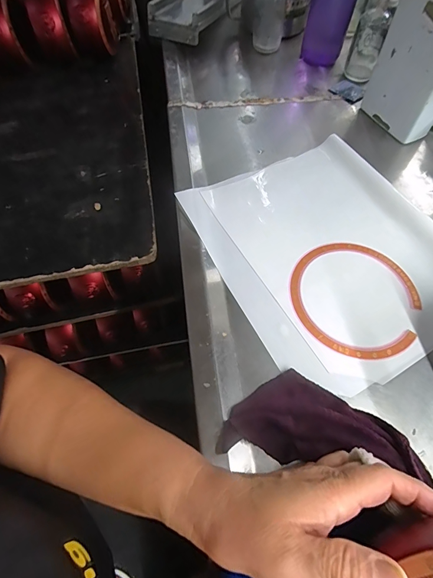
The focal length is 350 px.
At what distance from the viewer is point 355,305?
383 mm

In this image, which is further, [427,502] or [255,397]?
[255,397]

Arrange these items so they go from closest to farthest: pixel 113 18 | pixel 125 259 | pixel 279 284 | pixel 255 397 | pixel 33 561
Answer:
1. pixel 33 561
2. pixel 255 397
3. pixel 279 284
4. pixel 125 259
5. pixel 113 18

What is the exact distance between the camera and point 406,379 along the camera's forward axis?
1.133ft

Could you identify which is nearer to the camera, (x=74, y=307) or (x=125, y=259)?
(x=125, y=259)

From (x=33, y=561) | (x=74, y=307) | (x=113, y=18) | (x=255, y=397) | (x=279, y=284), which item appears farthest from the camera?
(x=113, y=18)

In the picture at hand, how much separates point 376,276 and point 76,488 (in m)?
0.35

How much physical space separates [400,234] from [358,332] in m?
0.15

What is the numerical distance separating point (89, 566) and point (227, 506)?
0.324 ft

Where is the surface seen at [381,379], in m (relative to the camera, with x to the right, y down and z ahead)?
(0.159, 0.086, 0.345)

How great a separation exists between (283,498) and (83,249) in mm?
389

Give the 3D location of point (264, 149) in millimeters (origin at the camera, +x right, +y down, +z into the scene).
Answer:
(85, -246, 594)

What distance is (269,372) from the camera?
1.139ft

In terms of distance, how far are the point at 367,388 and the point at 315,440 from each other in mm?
77

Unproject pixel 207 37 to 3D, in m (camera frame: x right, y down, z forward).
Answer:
(-0.017, -0.516, 0.675)

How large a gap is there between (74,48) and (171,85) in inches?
9.80

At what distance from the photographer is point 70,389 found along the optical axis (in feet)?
0.93

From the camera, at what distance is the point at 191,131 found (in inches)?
20.86

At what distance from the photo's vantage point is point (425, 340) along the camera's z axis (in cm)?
36.3

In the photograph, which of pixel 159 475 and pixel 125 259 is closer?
pixel 159 475

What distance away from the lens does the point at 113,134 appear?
58.0 centimetres

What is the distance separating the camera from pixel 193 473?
0.23 m

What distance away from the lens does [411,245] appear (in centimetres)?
41.6
